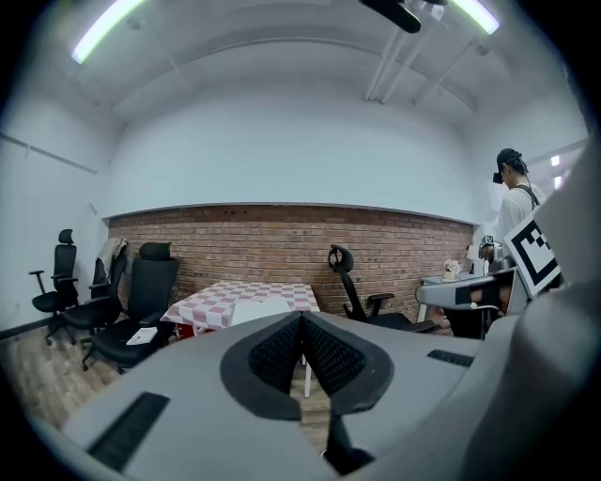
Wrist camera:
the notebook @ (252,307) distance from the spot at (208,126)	171.5 centimetres
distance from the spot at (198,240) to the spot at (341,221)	134.3 centimetres
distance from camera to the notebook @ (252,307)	68.5 centimetres
